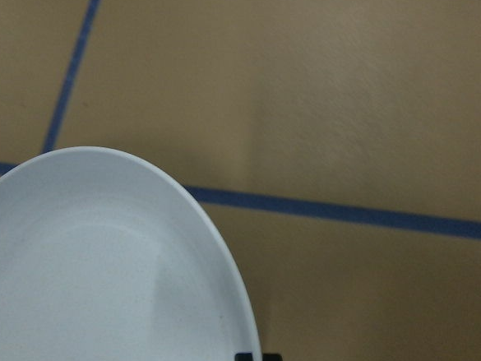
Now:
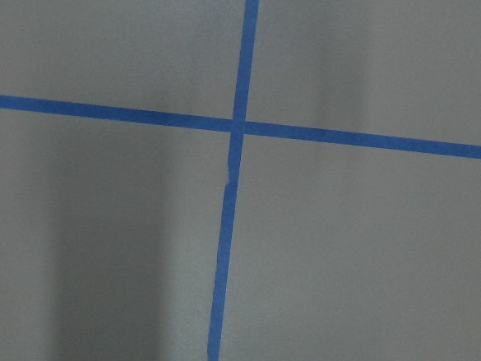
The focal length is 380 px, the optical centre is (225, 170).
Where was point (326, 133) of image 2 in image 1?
out of view
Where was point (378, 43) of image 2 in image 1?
out of view
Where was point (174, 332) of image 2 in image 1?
out of view
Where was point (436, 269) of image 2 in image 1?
out of view
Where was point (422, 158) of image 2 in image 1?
out of view
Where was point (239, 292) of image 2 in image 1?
out of view
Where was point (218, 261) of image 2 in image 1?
out of view
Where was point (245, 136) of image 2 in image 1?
out of view
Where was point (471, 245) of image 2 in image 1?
out of view
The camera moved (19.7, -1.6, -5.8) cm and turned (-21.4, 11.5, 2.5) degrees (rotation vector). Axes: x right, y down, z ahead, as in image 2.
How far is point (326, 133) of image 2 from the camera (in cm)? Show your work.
Match in image 1: out of view, so can't triangulate
Depth ≈ 29.6 cm
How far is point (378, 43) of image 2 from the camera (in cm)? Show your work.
Match in image 1: out of view, so can't triangulate
Depth ≈ 29.2 cm
